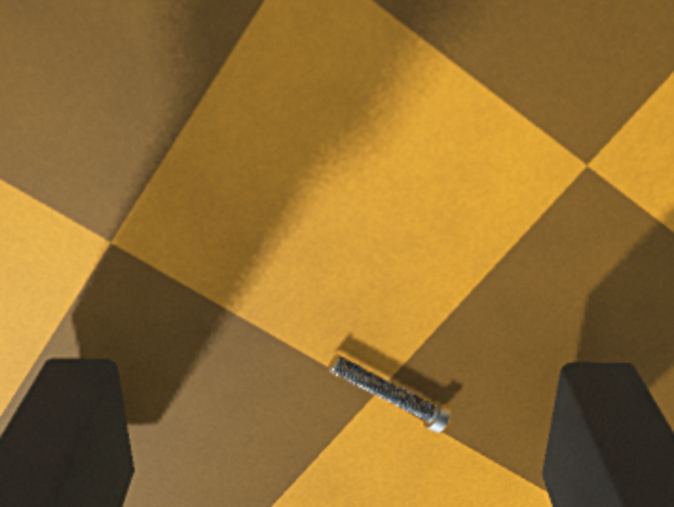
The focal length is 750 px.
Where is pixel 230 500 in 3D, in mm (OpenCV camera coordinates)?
(-18, 43, 128)

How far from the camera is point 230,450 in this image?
0.12 meters

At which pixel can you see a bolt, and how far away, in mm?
[392,394], 114 mm

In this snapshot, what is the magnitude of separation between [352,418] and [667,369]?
50mm

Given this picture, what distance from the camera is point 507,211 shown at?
105 millimetres

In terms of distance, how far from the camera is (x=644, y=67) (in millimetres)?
96

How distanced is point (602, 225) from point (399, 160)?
0.100 feet

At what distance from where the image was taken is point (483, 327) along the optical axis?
0.11 meters

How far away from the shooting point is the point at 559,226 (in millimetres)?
106

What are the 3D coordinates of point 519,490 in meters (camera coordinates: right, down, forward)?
(0.032, 0.041, 0.129)

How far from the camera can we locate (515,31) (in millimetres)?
94

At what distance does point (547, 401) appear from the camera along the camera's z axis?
4.74 inches

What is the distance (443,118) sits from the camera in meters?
0.10
